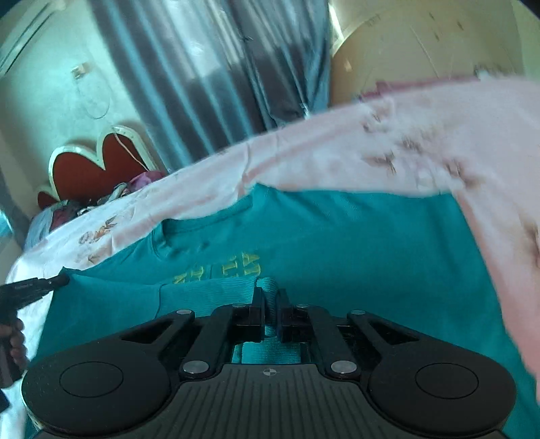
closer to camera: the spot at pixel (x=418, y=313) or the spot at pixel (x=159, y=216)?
the spot at pixel (x=418, y=313)
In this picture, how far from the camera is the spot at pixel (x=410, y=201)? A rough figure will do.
about 22 cm
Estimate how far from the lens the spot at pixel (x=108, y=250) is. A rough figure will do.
about 37 cm
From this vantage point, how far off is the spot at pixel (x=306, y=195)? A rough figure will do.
about 28 cm
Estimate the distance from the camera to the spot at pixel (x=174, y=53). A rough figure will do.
about 110 cm
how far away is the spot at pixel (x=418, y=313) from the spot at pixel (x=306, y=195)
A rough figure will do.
about 18 cm
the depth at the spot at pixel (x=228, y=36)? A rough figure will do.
about 106 cm
